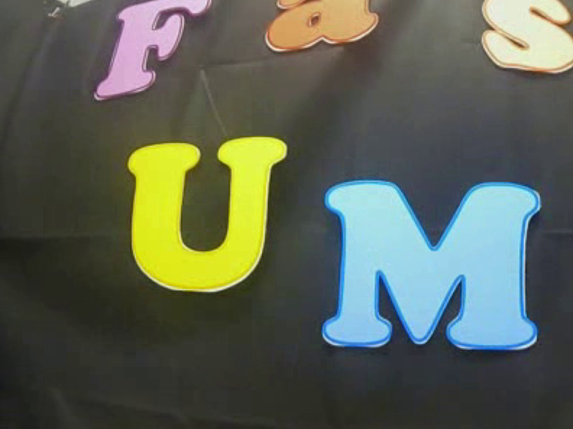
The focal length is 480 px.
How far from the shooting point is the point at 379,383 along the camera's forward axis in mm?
721

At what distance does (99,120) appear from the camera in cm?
96.1

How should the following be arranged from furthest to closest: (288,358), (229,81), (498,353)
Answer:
(229,81)
(288,358)
(498,353)

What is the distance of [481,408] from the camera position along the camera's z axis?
656 mm

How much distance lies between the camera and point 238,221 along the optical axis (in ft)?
2.774

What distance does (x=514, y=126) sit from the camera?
2.456 ft

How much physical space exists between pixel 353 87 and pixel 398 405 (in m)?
0.655

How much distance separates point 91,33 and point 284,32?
0.478 meters

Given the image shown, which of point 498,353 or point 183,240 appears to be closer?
point 498,353

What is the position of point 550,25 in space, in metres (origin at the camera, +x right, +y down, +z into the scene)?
(0.497, -0.471, 0.779)

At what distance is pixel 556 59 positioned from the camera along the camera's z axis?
758 mm

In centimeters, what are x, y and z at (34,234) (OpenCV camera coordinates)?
(-56.1, 2.2, 92.5)

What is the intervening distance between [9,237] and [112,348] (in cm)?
37.3

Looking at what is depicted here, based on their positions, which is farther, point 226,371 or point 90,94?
point 90,94

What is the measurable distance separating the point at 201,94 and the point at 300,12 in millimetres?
286

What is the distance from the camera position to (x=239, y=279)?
2.702 feet

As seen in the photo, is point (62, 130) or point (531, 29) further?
point (62, 130)

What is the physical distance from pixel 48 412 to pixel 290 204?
749mm

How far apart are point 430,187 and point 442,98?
0.196 meters

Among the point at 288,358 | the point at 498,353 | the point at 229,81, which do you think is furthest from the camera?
the point at 229,81

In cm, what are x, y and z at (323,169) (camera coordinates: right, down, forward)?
(6.3, -9.1, 82.9)

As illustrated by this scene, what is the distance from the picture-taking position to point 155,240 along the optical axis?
2.905 ft

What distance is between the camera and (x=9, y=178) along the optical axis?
0.934 metres
